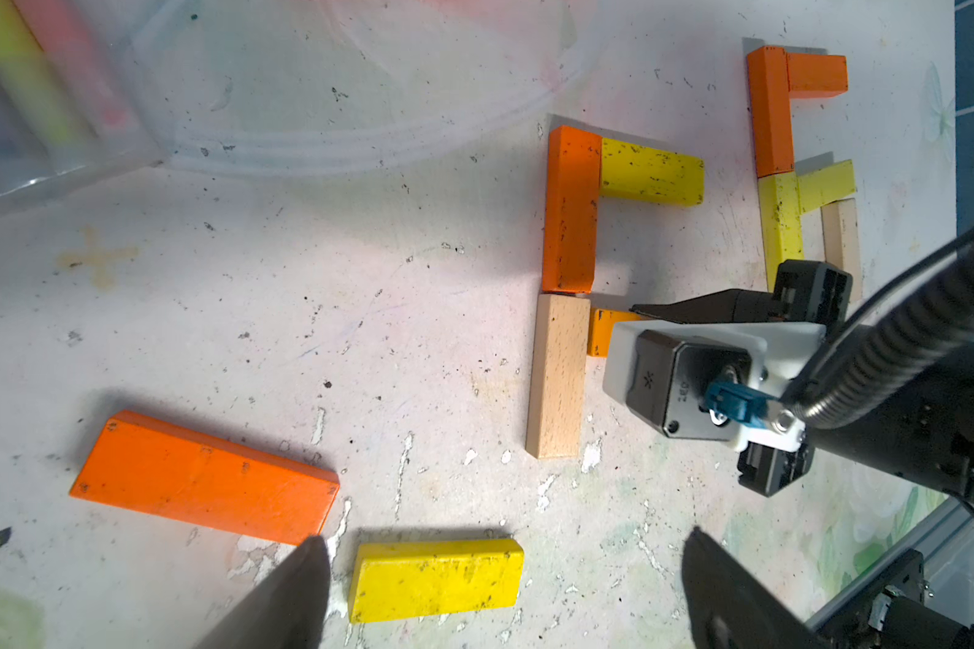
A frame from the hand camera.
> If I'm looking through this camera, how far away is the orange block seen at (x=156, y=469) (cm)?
15.8 centimetres
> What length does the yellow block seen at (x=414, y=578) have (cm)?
9.0 centimetres
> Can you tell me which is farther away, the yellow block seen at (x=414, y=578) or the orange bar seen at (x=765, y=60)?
The orange bar
